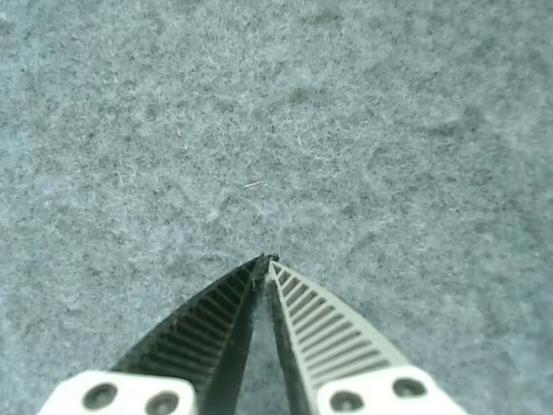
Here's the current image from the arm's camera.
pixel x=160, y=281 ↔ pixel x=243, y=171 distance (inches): 2
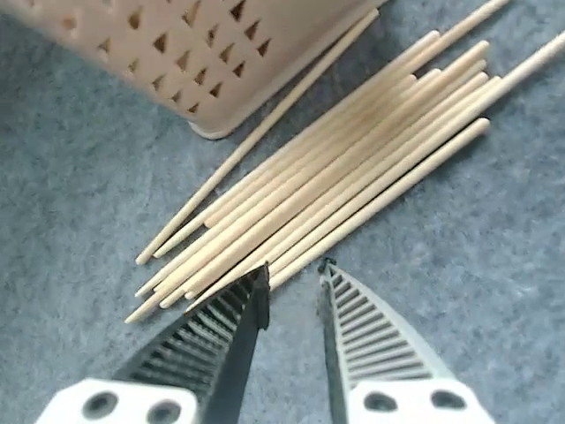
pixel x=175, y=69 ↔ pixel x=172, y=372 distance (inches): 5
